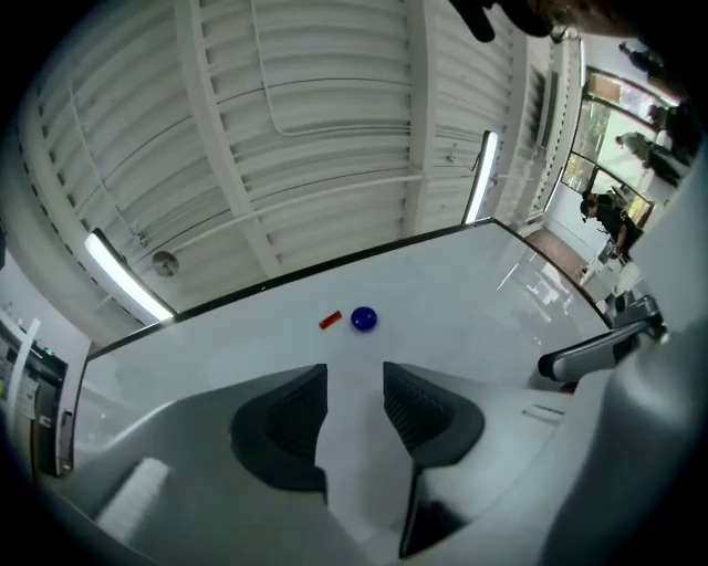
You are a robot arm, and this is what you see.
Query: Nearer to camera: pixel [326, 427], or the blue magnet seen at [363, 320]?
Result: pixel [326, 427]
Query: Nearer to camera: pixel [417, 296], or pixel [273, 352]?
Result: pixel [273, 352]
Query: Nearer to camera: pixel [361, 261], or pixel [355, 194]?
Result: pixel [361, 261]
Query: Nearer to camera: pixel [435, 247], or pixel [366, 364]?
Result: pixel [366, 364]
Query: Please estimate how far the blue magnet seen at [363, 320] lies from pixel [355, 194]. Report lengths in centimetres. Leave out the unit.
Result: 146.9
